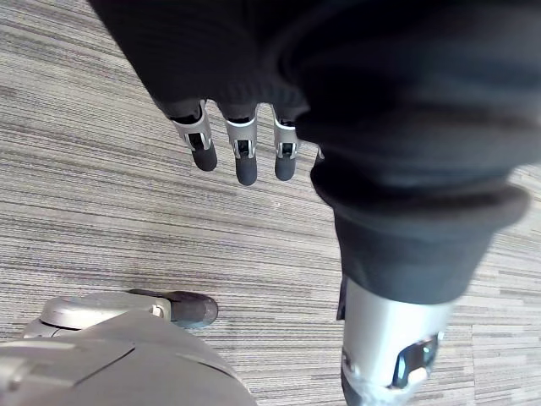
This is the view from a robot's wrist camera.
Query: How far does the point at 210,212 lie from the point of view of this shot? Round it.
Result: About 0.60 m from the camera.
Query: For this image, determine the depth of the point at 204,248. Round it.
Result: Close to 0.59 m.
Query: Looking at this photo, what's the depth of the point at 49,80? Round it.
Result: It's about 0.51 m away.
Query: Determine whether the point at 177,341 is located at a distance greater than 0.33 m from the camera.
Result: No
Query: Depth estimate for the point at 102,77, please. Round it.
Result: About 0.55 m.
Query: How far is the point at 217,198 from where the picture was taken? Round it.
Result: Close to 0.61 m.
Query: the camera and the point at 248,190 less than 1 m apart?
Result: Yes
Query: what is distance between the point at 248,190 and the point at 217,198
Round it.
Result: That's roughly 0.08 m.
